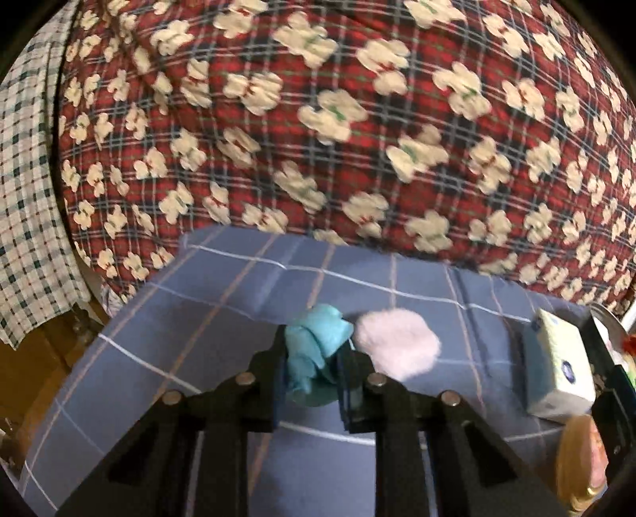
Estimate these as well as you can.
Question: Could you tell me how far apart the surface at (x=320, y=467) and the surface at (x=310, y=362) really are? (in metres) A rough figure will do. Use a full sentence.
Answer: The distance from the surface at (x=320, y=467) to the surface at (x=310, y=362) is 0.10 metres.

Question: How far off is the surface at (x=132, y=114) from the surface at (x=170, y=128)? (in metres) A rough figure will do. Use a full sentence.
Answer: The distance from the surface at (x=170, y=128) to the surface at (x=132, y=114) is 0.12 metres.

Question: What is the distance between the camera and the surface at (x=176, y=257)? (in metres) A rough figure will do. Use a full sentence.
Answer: The image puts the surface at (x=176, y=257) at a depth of 0.30 metres.

